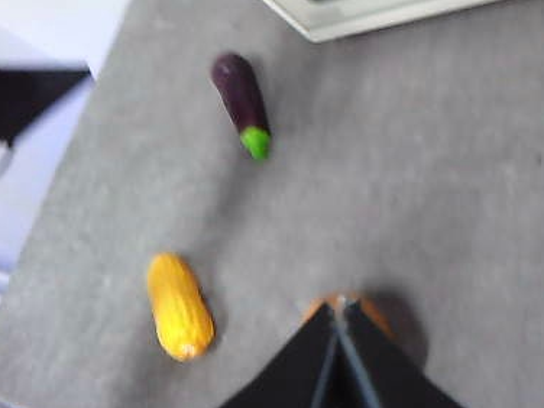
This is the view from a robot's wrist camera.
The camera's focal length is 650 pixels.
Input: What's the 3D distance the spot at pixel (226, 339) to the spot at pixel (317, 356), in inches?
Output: Close to 20 inches.
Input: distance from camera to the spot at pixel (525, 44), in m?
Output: 0.49 meters or so.
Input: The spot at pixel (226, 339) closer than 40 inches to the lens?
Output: Yes
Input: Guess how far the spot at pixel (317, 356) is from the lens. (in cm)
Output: That's 10 centimeters.
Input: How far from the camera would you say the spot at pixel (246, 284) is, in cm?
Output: Its depth is about 61 centimeters.
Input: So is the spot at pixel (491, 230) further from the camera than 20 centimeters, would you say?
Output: Yes
